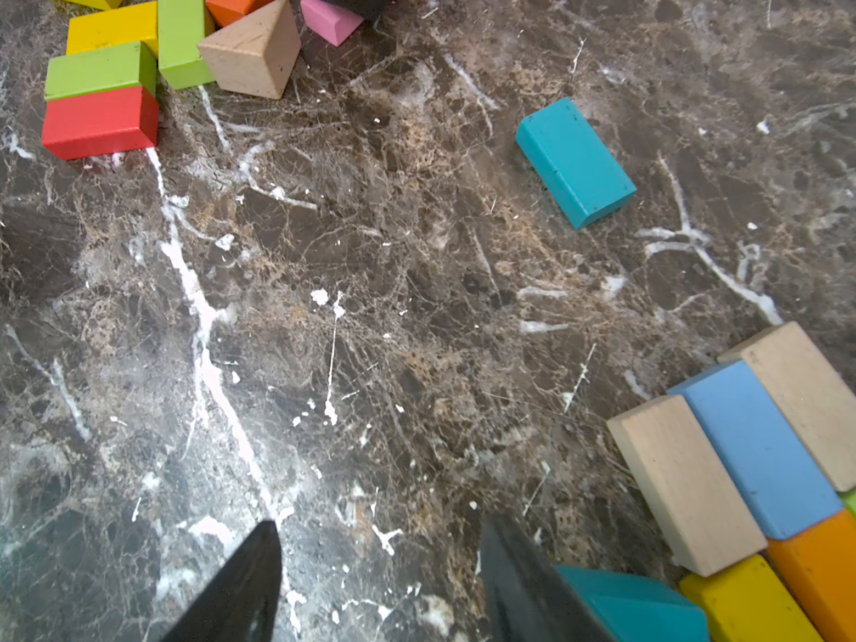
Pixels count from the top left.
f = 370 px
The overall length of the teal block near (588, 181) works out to 6.2 cm.
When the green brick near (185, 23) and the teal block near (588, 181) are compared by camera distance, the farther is the green brick.
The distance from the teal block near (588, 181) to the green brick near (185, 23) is 24.9 cm.
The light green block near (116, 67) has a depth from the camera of 22.1 cm.
